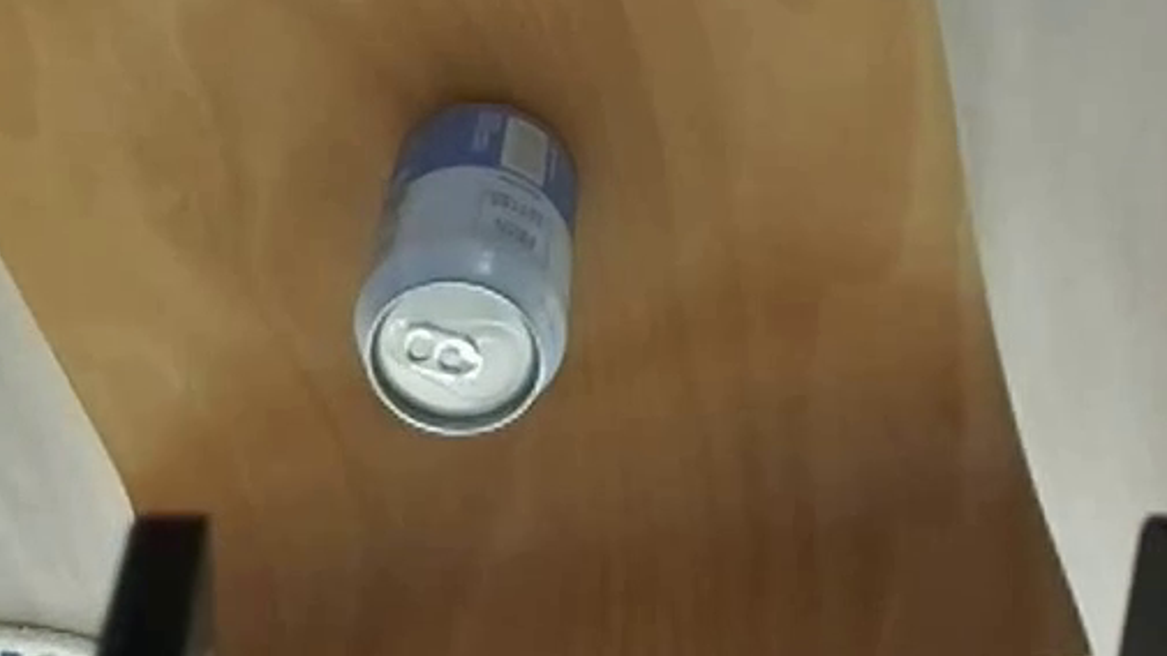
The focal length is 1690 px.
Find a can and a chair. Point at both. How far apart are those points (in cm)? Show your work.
Can: at (472, 250), depth: about 53.8 cm
Chair: at (742, 476), depth: about 67.6 cm
Gap across the image: about 14.3 cm
Depth gap = 67.6 - 53.8 = 13.8 cm
Straight-line distance = sqrt(gap across the image^2 + depth gap^2) = sqrt(14.3^2 + 13.8^2) = 19.9 cm
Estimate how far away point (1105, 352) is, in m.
1.388
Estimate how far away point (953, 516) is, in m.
0.646
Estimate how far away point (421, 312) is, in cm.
54.3
